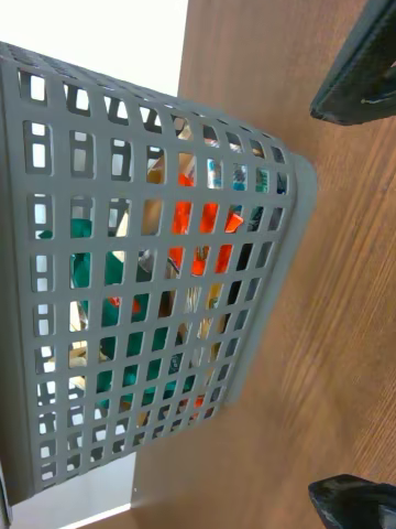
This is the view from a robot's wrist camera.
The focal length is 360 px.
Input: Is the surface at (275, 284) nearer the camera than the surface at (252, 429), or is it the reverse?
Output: surface at (275, 284)
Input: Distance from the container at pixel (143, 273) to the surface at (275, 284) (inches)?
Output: 6.2
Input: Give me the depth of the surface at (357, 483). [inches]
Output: 3.4
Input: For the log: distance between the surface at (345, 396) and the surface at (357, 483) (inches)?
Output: 9.7
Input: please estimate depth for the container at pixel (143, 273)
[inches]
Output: 10.6
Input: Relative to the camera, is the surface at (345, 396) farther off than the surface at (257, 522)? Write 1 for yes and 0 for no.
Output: 0
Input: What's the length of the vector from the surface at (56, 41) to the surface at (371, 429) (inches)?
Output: 23.0
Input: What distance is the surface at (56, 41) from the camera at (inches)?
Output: 19.6
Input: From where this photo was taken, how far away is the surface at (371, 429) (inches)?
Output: 11.2
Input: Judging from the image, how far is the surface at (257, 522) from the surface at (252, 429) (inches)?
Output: 4.8
